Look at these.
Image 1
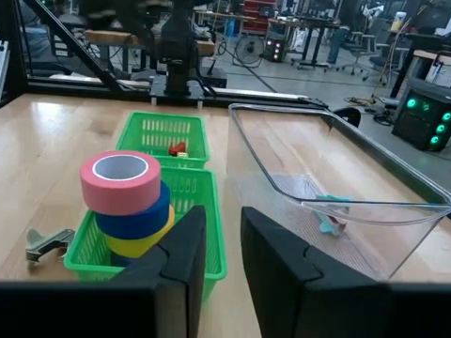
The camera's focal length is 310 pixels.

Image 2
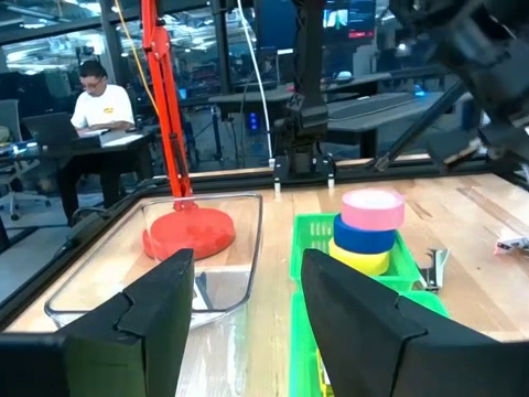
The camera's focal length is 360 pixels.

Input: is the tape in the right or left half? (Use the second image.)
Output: right
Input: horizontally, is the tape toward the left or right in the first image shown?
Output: left
